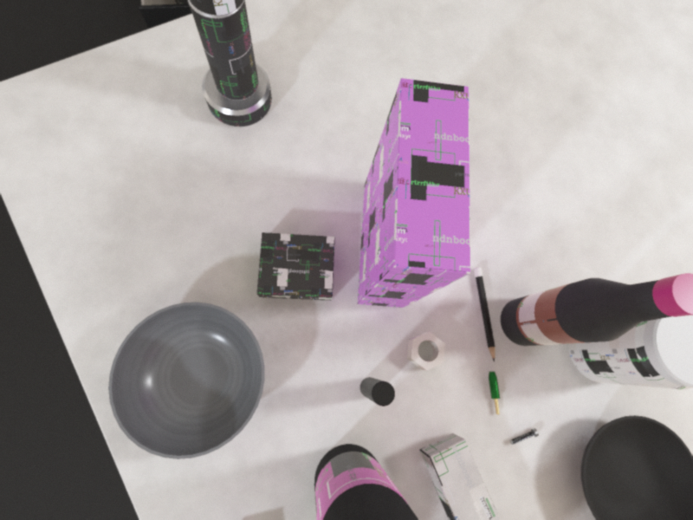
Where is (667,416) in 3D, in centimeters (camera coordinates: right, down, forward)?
(39.8, 19.4, 50.1)

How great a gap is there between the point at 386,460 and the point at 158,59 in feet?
1.933

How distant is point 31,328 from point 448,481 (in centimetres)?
121.4

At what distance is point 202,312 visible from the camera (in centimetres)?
44.4

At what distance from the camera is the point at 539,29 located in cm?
62.5

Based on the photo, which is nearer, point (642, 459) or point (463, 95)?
point (463, 95)

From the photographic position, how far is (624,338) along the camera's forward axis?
0.415 m

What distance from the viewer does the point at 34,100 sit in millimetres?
516

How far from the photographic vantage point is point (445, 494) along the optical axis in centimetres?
41.9

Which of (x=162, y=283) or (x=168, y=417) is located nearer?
(x=168, y=417)

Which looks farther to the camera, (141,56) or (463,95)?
(141,56)

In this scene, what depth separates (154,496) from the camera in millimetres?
426

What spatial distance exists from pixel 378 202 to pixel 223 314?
20.5 centimetres

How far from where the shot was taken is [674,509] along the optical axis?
0.456m

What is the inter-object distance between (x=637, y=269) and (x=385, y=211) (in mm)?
411

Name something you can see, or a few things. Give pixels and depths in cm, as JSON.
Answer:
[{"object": "bolt", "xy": [525, 436], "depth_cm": 47.1}, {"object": "box", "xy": [417, 197], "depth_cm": 30.7}, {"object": "bowl", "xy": [637, 471], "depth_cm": 47.7}, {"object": "bottle", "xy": [594, 309], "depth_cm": 35.4}]

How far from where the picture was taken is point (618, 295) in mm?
336

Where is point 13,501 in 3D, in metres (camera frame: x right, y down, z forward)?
(-0.849, 0.615, 1.029)
